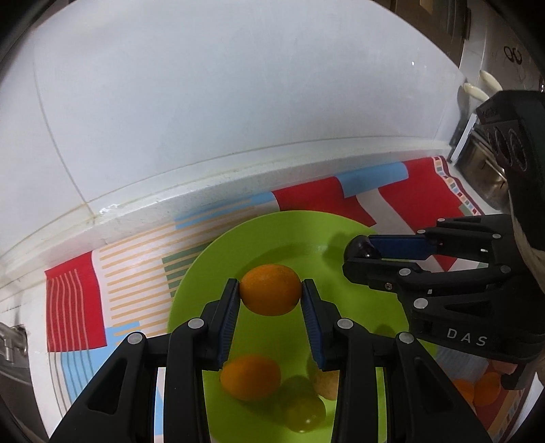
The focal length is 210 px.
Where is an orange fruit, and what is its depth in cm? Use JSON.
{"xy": [271, 289], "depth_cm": 10.3}
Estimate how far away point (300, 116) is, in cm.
18.4
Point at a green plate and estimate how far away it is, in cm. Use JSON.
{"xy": [309, 242], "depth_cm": 18.7}
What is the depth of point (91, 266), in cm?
15.2
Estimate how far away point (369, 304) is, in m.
0.159
